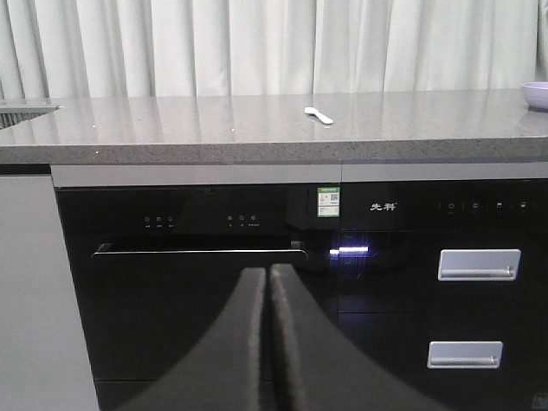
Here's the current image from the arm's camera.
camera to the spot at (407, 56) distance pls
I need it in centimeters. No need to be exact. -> Maybe 135 centimeters.
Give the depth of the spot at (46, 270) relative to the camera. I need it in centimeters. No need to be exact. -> I'd estimate 94 centimeters.
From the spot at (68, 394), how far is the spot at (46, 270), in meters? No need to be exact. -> Approximately 0.36 meters.
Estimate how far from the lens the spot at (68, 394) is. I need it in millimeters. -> The spot at (68, 394) sits about 1080 millimeters away.
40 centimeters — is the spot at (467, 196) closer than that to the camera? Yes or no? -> No
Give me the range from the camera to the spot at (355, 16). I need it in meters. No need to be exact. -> It's roughly 1.32 meters from the lens.
